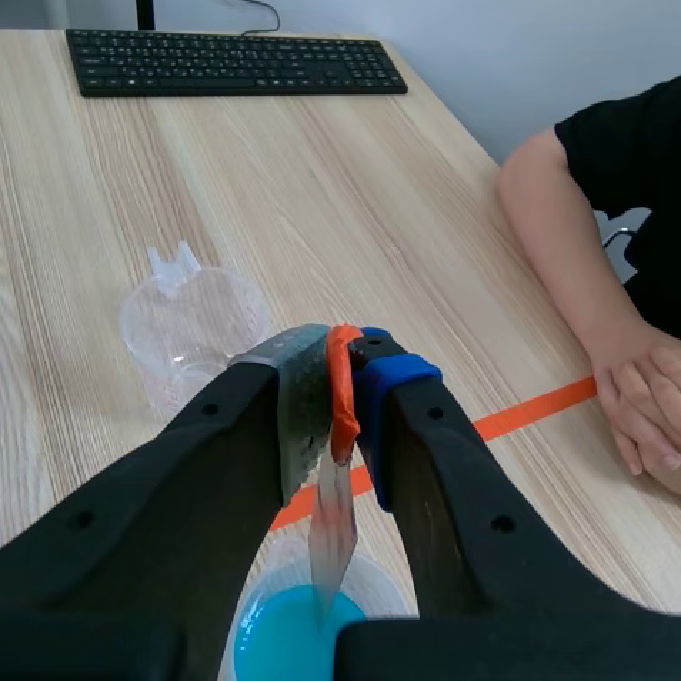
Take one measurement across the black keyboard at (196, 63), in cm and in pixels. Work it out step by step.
Real span: about 41.0 cm
Opposite edges: (73, 63), (391, 63)
Apparent span = 391 - 73 = 318 px
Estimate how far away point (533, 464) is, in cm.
46.6
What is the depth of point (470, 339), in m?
0.535
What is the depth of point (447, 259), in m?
0.597
